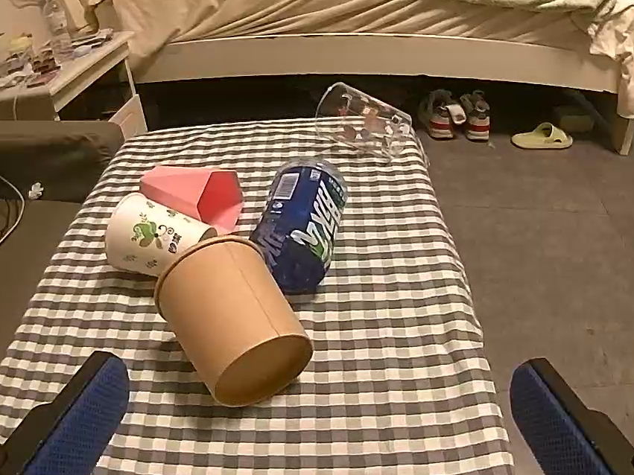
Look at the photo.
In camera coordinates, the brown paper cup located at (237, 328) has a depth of twenty-six centimetres.
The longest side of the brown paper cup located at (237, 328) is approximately twelve centimetres.
